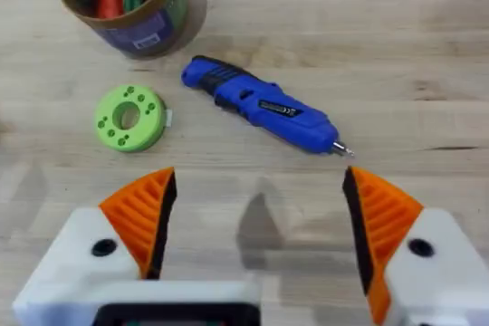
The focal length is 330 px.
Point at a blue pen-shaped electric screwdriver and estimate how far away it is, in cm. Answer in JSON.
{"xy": [246, 95], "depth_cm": 38.5}
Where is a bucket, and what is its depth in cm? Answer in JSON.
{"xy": [142, 32], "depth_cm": 39.1}
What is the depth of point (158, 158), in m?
0.42
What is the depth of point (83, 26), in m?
0.48
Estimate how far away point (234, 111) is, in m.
0.42
